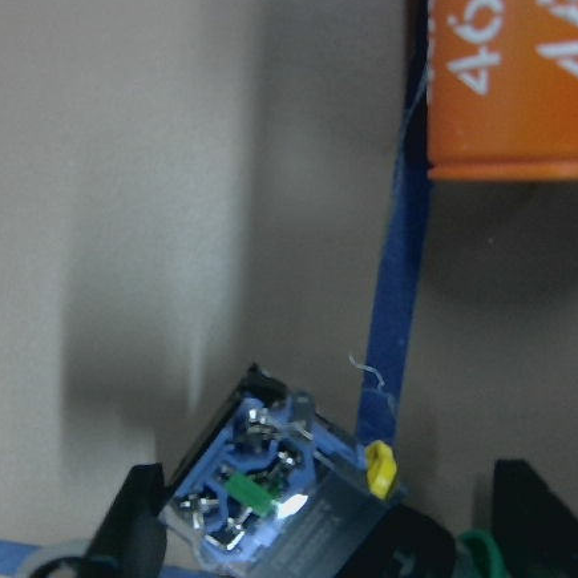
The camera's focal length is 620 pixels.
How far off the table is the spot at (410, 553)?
0.030 m
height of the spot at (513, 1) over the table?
0.042 m
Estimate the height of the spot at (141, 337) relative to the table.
0.000 m
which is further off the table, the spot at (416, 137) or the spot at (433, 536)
The spot at (433, 536)
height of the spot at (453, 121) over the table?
0.033 m
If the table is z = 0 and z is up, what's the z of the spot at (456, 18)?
0.034 m
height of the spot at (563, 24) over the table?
0.046 m
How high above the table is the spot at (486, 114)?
0.039 m
